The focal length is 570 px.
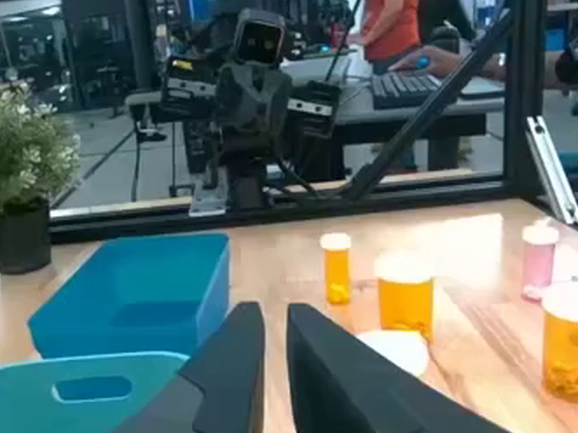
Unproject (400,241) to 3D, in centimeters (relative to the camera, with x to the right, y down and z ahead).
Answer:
(12.5, 2.9, 66.7)

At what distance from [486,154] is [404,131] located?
33.0 centimetres

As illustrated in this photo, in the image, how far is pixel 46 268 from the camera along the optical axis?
0.66 meters

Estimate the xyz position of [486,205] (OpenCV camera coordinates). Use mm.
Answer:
(252, -14, 767)

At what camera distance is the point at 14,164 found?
0.59 metres

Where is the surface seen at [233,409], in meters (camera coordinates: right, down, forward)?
(-0.007, 0.022, 0.065)

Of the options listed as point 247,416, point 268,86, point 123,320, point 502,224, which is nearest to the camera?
point 247,416

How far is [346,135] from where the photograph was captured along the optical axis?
113.5 centimetres

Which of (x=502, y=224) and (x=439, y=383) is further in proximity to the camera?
(x=502, y=224)

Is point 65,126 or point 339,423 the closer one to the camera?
point 339,423

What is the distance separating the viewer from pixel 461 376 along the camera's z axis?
1.343 feet

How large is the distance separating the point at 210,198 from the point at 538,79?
448 millimetres

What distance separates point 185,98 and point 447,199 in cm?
39.2

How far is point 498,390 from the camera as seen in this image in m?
0.39

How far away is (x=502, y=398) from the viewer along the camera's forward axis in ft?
1.26

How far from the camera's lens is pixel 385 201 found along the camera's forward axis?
0.77 m

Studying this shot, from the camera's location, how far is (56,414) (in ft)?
1.02

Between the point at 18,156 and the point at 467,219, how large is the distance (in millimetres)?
532

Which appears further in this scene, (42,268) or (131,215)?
(131,215)

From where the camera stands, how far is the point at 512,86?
29.47 inches

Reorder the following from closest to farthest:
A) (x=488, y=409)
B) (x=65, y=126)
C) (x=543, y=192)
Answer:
(x=488, y=409)
(x=65, y=126)
(x=543, y=192)

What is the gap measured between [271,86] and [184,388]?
0.51 metres

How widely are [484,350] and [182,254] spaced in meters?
0.28
